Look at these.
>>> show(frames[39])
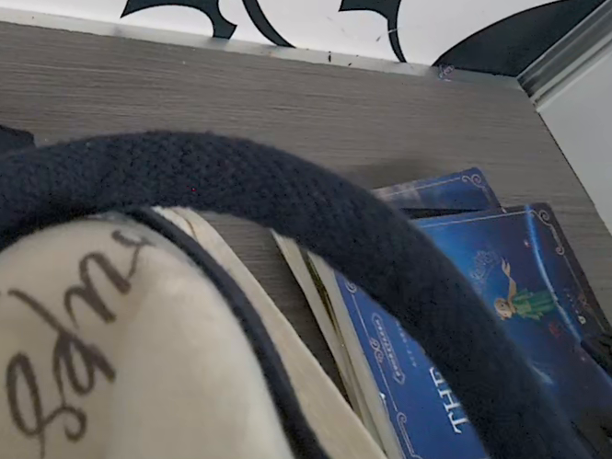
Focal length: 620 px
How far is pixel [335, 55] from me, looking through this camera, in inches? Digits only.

26.7

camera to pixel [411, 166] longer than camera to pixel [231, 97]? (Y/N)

Y

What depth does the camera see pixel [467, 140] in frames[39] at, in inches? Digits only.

28.3

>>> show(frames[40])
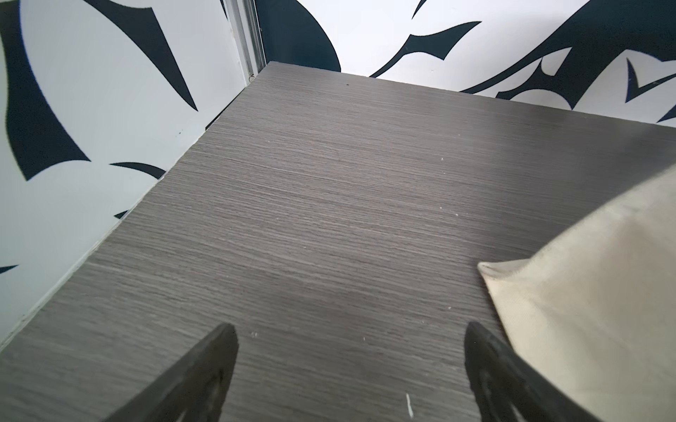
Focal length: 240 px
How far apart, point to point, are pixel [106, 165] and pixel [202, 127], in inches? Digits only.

5.4

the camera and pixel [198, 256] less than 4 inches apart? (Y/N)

N

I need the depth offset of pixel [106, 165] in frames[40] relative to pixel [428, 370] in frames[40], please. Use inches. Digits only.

3.6

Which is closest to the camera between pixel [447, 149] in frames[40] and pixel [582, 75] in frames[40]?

pixel [447, 149] in frames[40]

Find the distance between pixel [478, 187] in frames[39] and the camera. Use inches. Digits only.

22.5

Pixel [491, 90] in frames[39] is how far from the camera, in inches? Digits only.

31.5

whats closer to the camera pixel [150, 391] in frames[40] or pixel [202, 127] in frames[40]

pixel [150, 391] in frames[40]

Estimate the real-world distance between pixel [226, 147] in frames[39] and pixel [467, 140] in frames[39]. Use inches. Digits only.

25.9

